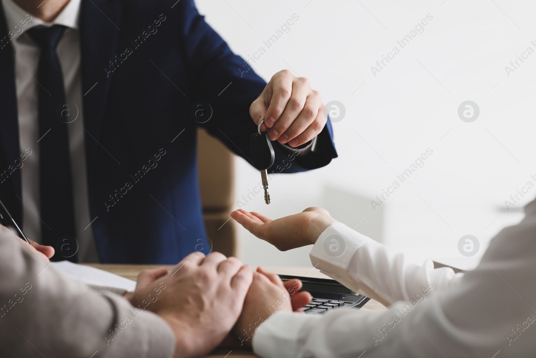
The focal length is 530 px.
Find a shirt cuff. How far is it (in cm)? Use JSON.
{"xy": [337, 252], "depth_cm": 63.4}
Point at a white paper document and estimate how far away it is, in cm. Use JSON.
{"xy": [93, 276], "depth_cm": 78.8}
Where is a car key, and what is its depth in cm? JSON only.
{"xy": [262, 156], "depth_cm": 75.3}
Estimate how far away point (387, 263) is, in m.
0.600
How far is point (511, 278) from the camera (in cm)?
44.6
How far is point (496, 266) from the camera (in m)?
0.451
